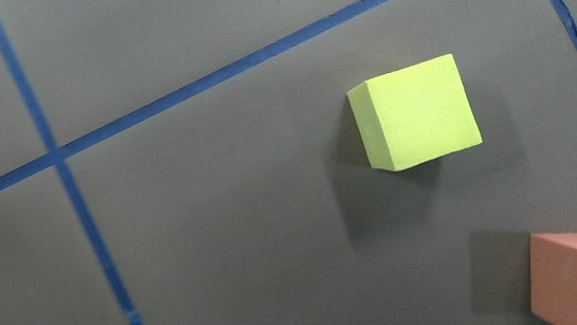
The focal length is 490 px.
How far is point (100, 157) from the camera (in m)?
0.38
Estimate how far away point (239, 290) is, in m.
0.38
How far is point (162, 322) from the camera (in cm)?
37.5
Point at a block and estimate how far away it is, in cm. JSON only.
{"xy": [412, 111], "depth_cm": 31.9}
